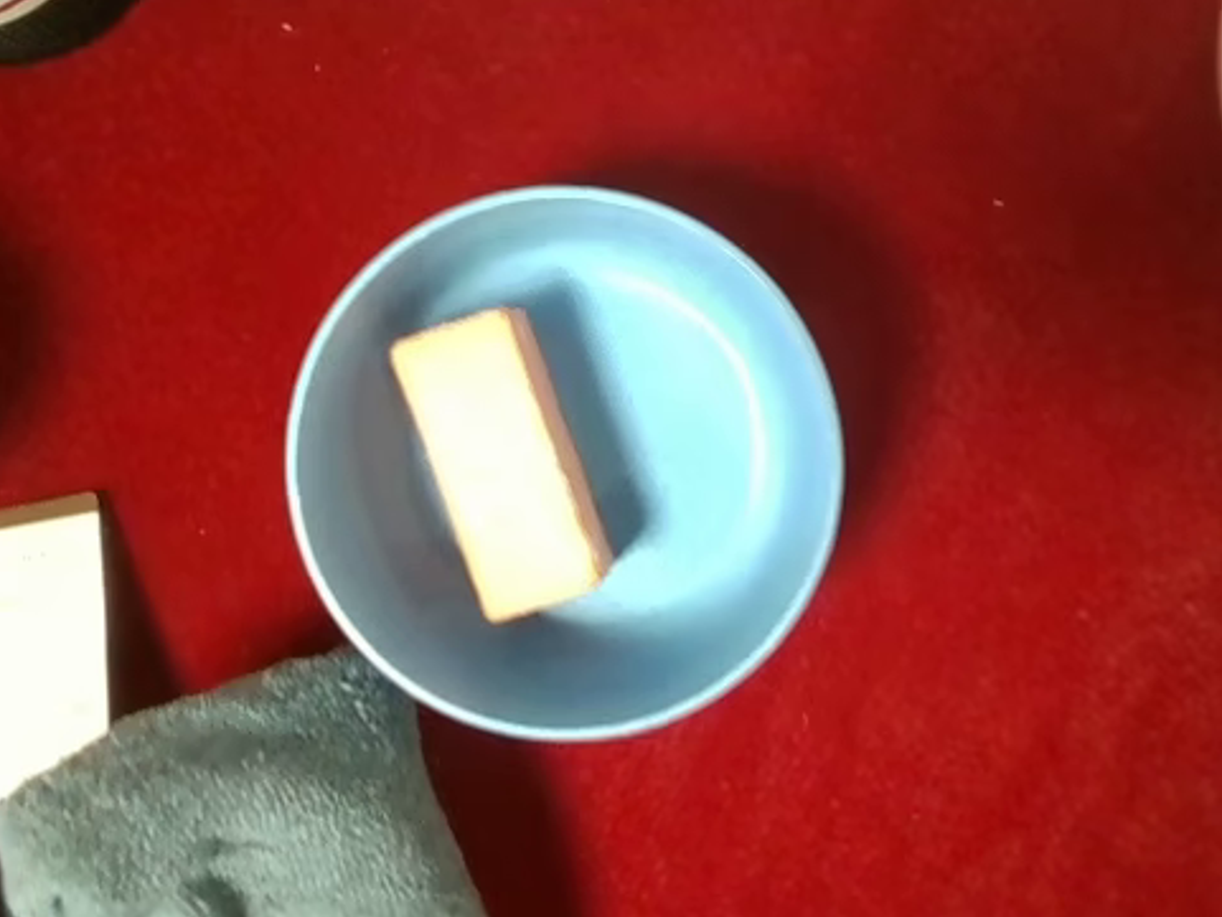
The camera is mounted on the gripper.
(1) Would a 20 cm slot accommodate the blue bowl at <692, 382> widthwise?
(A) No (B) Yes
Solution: B
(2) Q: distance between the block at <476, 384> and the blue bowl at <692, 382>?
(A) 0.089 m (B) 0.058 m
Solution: B
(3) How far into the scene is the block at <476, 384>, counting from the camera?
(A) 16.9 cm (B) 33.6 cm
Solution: B
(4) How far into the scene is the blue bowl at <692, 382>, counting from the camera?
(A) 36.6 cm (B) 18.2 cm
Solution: A
